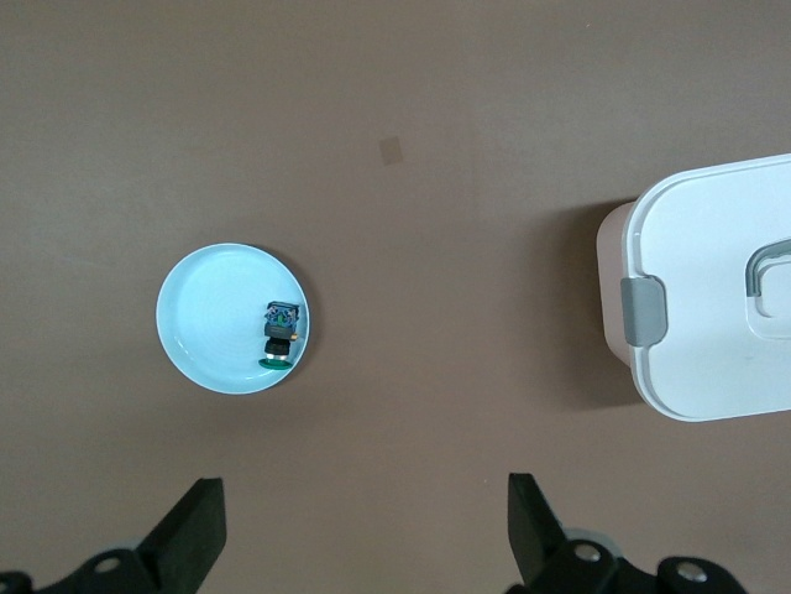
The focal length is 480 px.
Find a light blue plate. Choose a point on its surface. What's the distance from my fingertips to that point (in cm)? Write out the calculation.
Where the fingertips would meet: pixel (369, 483), depth ≈ 16.4 cm
Light blue plate: pixel (215, 296), depth ≈ 58.5 cm
Ahead = object depth - fingertip depth = 58.5 - 16.4 = 42.1 cm
Right of the fingertips ≈ -21.4 cm
Down from the fingertips ≈ -7.0 cm
Distance = √(ahead² + right² + down²) = √(42.1² + (-21.4)² + (-7.0)²) = 47.7 cm
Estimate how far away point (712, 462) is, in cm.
61.8
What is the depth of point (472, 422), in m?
0.611
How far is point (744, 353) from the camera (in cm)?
44.2
